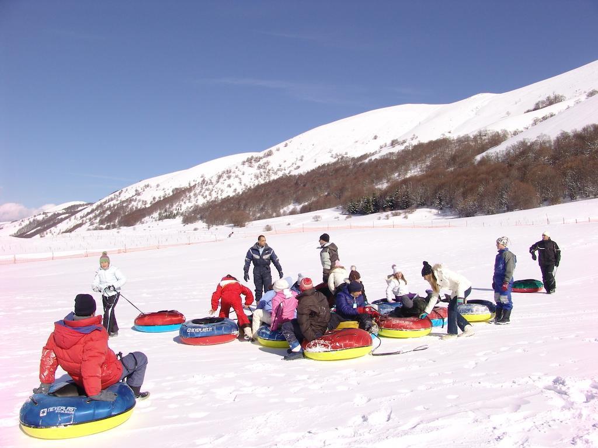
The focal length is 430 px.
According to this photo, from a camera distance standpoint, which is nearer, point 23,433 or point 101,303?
point 23,433

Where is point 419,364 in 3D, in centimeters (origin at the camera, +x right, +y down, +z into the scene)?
(165, 194, 593)

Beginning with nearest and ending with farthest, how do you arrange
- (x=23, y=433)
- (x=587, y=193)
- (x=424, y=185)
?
(x=23, y=433) < (x=587, y=193) < (x=424, y=185)

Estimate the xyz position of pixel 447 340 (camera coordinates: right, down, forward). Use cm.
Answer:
(249, 196, 728)

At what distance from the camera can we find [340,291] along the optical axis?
798 cm

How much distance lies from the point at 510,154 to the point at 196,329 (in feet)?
215

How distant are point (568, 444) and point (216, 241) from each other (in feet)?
113

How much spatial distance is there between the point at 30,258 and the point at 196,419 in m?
32.3

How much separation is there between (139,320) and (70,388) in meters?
4.79

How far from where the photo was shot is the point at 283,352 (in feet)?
23.7

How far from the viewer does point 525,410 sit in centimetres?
395

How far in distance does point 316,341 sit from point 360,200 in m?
62.0

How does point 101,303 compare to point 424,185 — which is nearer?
point 101,303

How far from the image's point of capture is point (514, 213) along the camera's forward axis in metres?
39.3

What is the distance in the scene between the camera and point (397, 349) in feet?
22.9

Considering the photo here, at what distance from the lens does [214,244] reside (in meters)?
34.1

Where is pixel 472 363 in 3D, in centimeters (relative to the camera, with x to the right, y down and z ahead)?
(228, 183, 566)

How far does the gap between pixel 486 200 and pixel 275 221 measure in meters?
28.7

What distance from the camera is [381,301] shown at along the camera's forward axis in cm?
955

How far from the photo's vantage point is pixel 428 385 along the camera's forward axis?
4.97m

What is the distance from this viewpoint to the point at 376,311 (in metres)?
8.38

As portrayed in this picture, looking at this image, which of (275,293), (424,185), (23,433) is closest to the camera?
(23,433)

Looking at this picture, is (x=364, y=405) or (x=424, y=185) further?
(x=424, y=185)
